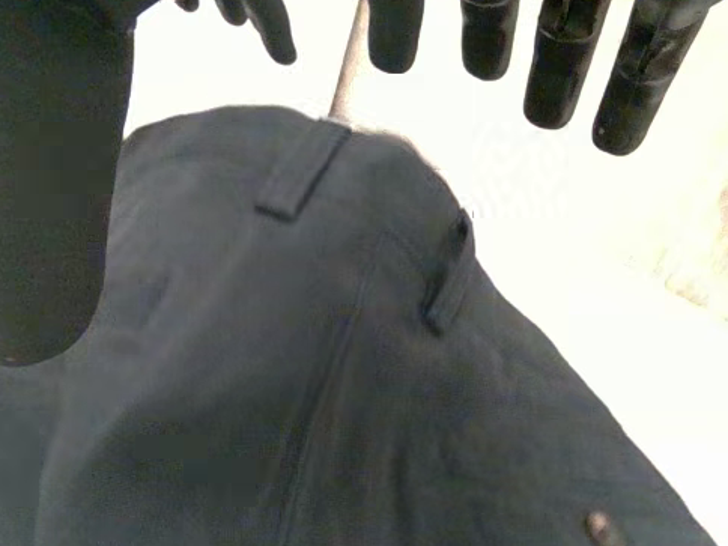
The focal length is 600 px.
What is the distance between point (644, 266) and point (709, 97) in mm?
186

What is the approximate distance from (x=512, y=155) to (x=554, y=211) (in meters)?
0.092

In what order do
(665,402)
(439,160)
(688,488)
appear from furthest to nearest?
(439,160), (665,402), (688,488)

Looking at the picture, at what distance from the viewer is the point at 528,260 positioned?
594 mm

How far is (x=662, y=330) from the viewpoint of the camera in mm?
532

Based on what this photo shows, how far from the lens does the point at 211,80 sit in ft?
2.688

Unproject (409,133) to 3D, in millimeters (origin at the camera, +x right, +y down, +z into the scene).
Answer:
(67, -205, 874)

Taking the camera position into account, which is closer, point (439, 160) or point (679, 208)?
point (679, 208)

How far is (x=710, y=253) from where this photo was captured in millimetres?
609

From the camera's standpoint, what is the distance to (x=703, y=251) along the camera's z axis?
2.016ft

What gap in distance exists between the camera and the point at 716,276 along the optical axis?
0.607 m

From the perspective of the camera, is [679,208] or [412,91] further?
[412,91]

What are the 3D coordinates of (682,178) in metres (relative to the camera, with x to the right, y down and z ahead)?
(0.336, -0.100, 0.621)

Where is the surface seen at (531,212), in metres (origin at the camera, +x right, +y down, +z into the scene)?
(0.212, -0.076, 0.749)

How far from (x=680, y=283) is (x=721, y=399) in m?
0.226

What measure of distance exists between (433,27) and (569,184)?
0.978 ft

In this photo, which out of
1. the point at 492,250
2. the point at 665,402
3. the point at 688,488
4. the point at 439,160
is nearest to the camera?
the point at 688,488

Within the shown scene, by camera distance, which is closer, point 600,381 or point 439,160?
point 600,381

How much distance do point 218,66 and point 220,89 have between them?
0.031 metres

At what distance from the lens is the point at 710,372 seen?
0.479 m

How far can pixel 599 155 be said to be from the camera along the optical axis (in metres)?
0.681

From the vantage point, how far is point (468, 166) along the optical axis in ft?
2.653

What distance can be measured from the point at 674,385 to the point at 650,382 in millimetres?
23
